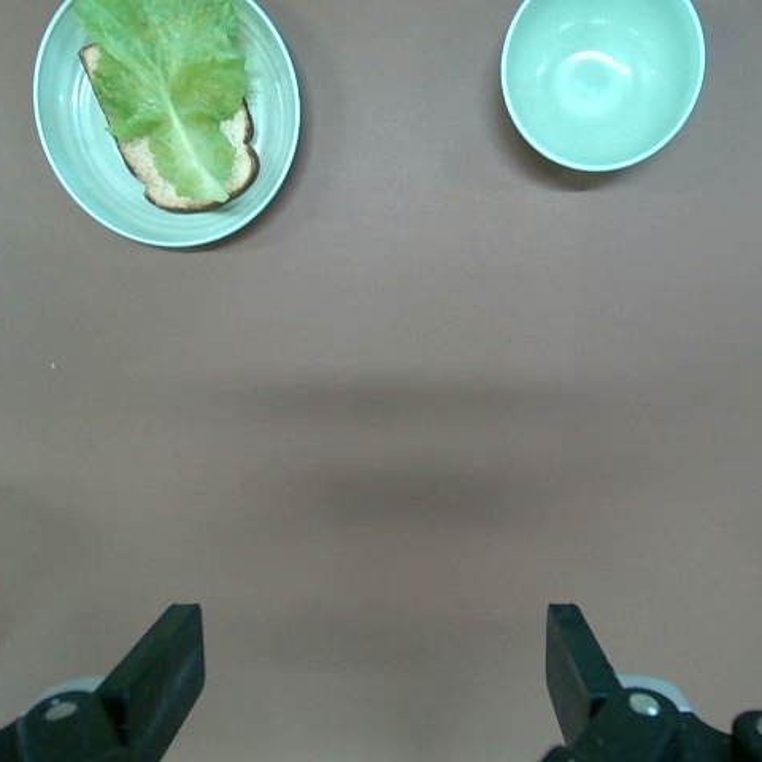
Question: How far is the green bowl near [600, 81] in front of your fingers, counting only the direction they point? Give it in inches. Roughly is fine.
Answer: 12 in

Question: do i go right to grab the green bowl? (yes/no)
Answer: Yes

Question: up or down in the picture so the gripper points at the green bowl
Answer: Up

